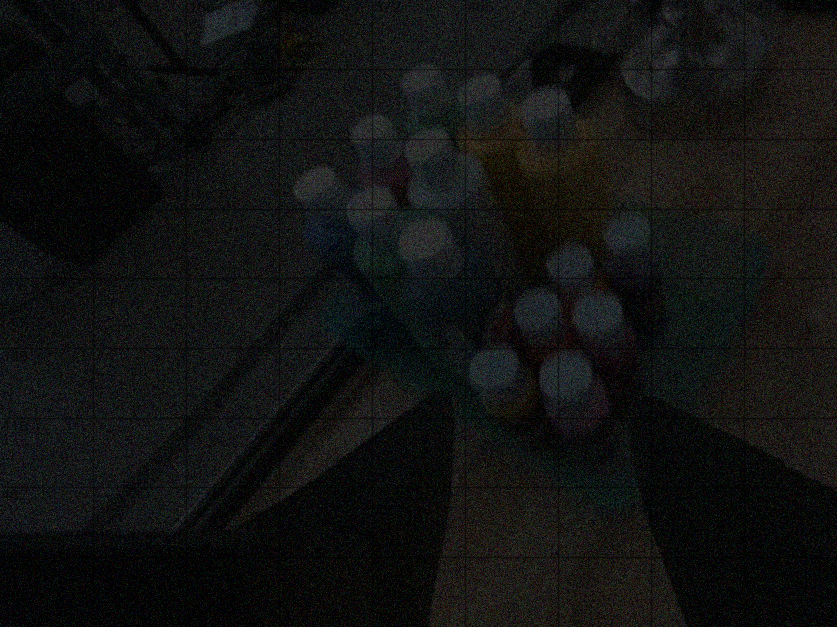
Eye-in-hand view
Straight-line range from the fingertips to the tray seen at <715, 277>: 33.5 cm.
